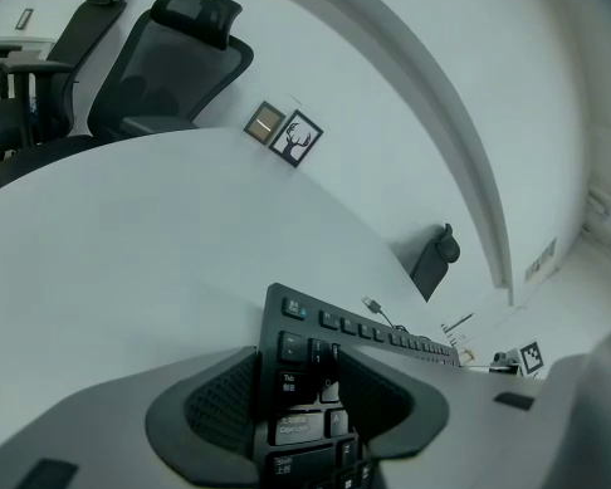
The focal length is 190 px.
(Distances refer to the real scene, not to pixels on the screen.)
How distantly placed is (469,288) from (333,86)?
1.96 meters

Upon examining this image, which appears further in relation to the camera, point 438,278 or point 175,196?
point 438,278

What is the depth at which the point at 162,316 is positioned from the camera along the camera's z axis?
0.09m

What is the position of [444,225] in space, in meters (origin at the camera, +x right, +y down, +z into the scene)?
(0.885, -0.133, 1.070)

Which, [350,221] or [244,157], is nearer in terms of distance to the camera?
[244,157]

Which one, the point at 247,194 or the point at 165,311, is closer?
the point at 165,311

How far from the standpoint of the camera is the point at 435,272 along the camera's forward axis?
1099 millimetres

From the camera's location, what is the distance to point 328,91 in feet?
2.23

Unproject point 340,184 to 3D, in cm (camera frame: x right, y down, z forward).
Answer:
(16.8, -29.5, 90.5)

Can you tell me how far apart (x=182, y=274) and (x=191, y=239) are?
39 millimetres

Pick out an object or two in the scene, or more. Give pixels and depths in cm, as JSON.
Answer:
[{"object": "key rows", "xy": [302, 426], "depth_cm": 7.5}]

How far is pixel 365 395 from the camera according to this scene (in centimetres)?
6.7

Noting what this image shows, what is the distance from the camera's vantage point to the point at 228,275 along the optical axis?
0.15 metres

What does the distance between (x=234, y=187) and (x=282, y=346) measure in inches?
9.88

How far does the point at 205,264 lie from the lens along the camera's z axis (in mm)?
144

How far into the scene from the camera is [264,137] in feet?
2.45

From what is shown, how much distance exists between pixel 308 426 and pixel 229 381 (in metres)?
0.06

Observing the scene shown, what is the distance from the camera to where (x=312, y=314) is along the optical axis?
4.33 inches
